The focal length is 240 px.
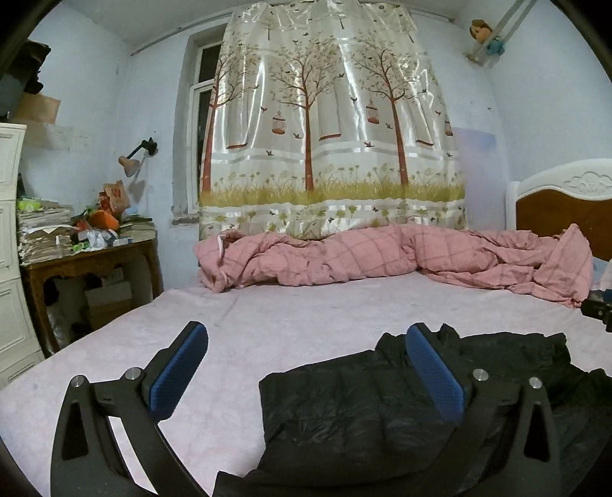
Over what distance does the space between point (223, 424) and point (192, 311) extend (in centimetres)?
49.7

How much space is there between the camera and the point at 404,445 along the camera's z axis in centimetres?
18.3

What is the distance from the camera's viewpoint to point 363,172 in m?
1.079

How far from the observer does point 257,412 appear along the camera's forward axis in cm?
28.7

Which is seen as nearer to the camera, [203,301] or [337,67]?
[203,301]

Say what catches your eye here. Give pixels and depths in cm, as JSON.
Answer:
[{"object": "tree-patterned curtain", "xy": [329, 126], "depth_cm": 111.0}, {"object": "pink checked quilt", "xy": [383, 252], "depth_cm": 93.3}]

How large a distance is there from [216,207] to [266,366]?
0.942m

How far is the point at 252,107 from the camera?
109.7 cm

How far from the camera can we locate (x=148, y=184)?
130.8 cm

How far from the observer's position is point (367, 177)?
1.078 metres

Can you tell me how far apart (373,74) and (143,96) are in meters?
1.684

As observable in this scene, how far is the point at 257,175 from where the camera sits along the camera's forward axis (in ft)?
3.825

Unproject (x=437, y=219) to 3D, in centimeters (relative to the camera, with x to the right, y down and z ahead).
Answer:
(74.3, -19.9, 114.3)

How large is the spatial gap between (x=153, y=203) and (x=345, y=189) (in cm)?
123.5

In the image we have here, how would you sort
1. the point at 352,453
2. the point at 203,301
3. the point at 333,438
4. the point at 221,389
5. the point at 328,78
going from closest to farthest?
the point at 352,453, the point at 333,438, the point at 221,389, the point at 203,301, the point at 328,78

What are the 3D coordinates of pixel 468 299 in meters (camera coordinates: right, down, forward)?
(0.516, 0.139, 0.595)

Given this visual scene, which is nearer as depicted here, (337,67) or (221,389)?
(221,389)

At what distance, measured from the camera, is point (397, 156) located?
1114 mm
